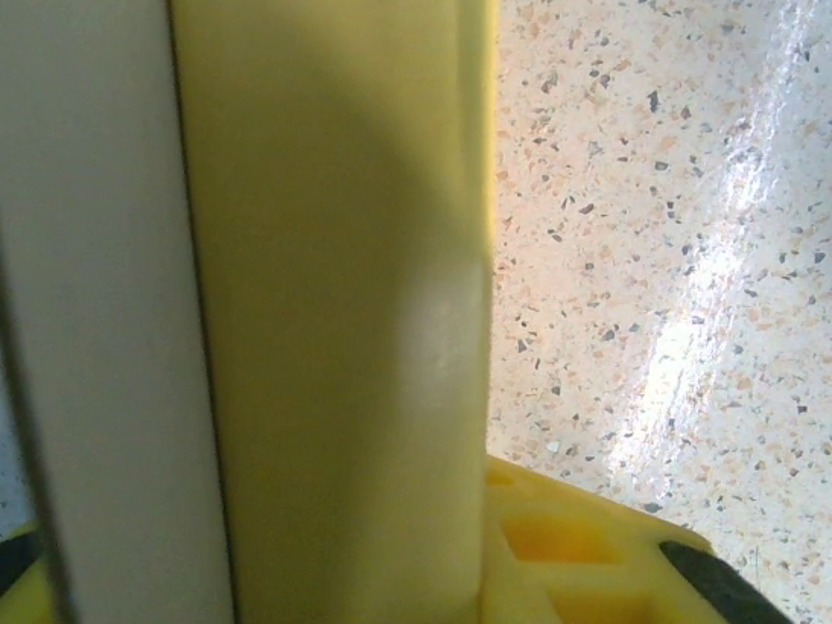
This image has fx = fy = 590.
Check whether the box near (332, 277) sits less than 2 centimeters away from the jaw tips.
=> no
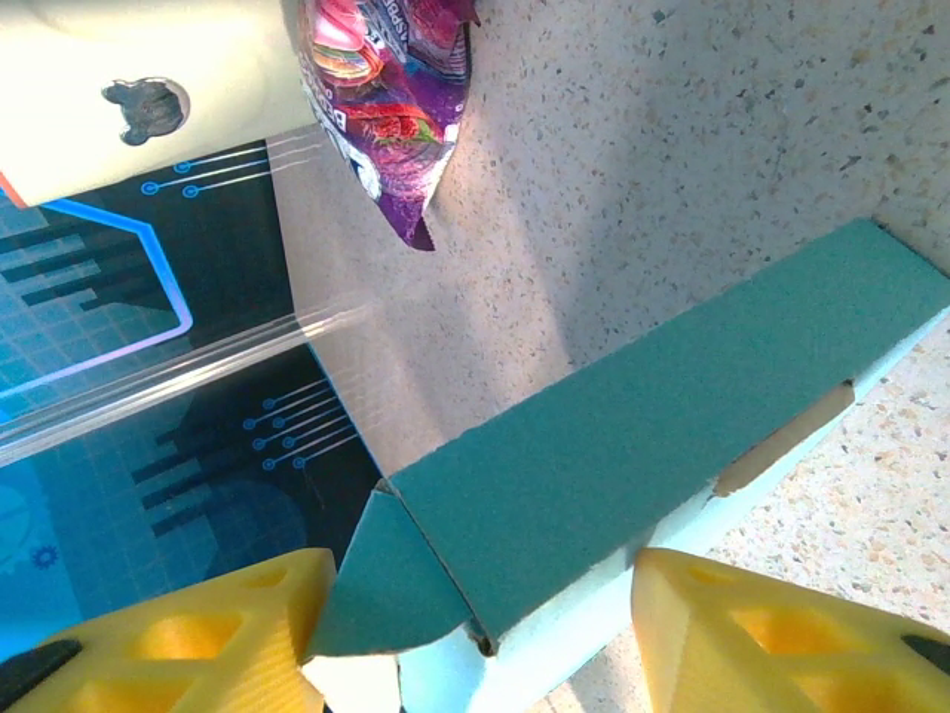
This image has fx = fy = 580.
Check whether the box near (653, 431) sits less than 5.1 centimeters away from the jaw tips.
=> yes
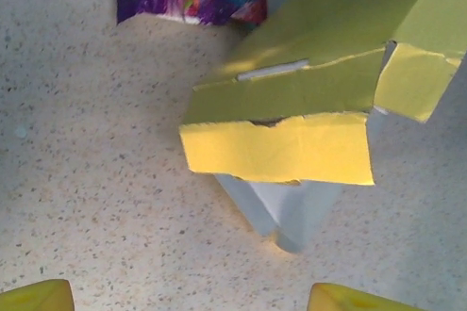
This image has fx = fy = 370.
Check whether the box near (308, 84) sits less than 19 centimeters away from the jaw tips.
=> yes
